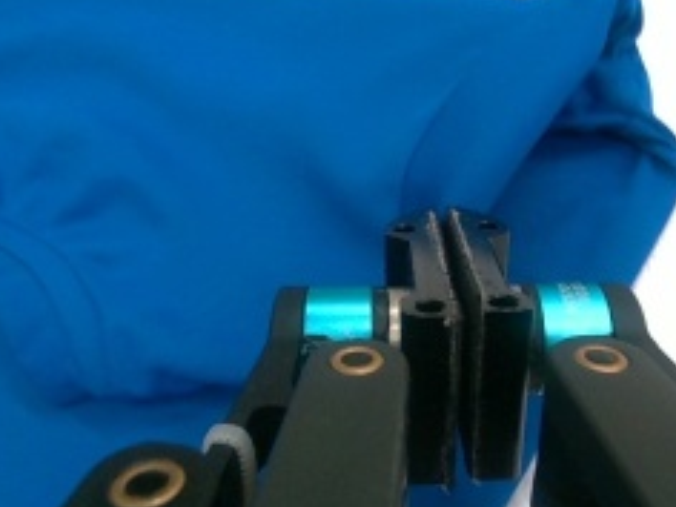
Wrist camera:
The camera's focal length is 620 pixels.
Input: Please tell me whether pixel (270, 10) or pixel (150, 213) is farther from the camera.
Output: Pixel (270, 10), it's more distant.
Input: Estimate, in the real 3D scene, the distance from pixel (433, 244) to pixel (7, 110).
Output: About 170 mm, straight-line.
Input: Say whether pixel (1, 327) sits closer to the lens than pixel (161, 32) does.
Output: Yep
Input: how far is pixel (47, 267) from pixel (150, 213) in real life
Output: The distance is about 30 mm.
